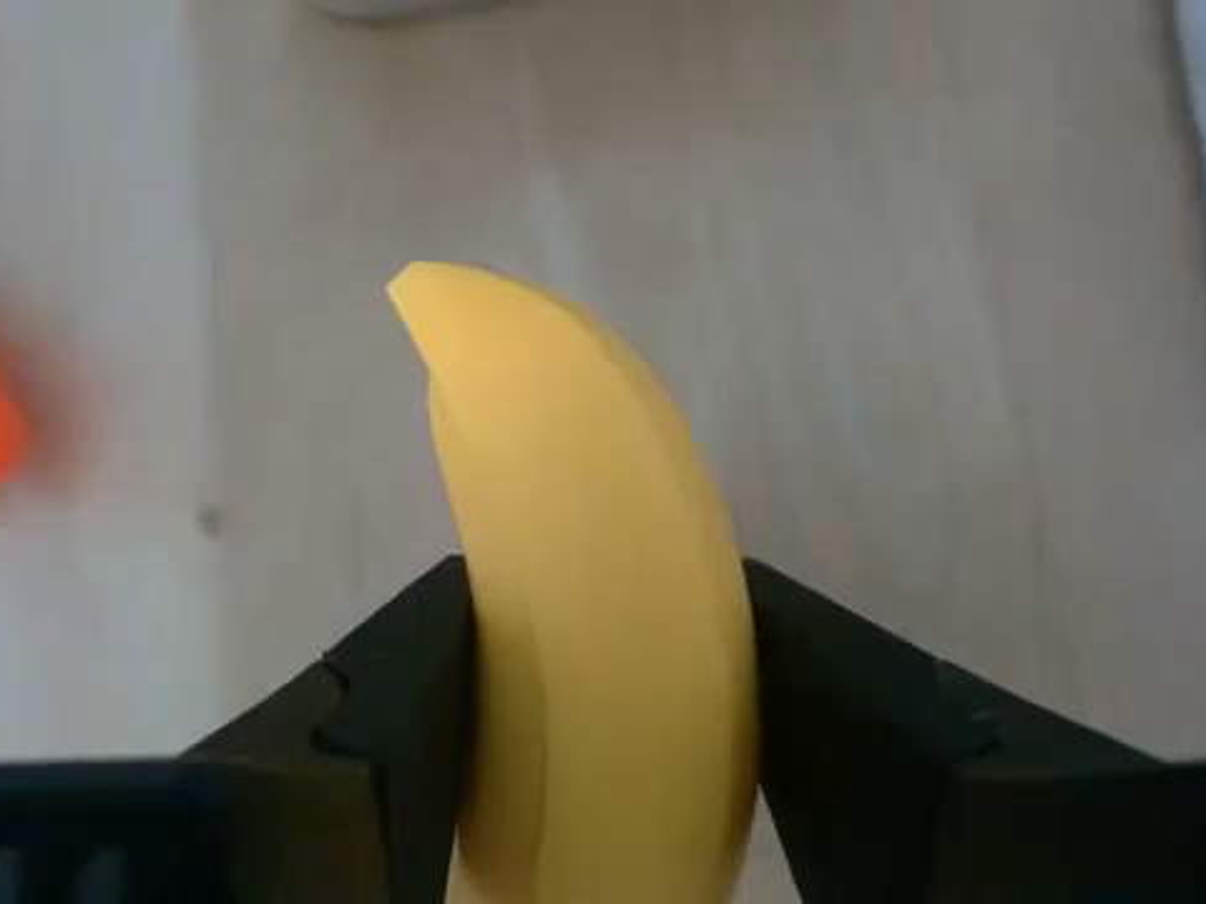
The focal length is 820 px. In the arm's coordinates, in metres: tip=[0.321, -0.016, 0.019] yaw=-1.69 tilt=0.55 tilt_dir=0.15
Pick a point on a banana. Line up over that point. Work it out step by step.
Banana: pixel (581, 578)
Where the gripper would land: (612, 601)
Offset right in the picture ≈ -0.001 m
Offset up in the picture ≈ 0.002 m
Picture right, in the arm's axes = (cos(yaw), sin(yaw)) = (cos(-1.69), sin(-1.69)) = (-0.119, -0.993)
Picture up, in the arm's axes = (-sin(yaw), cos(yaw)) = (0.993, -0.119)
Move = offset right × picture right + offset up × picture up = -0.001 × (-0.119, -0.993) + 0.002 × (0.993, -0.119) = (0.002, 0.001) m
Goal = tip + move = (0.321, -0.016) + (0.002, 0.001) = (0.323, -0.015) m
Distance to move = √(0.002² + 0.001²) = 0.002 m
Lined up already (within 0.02 m)? 0.002 < 0.02, so yes
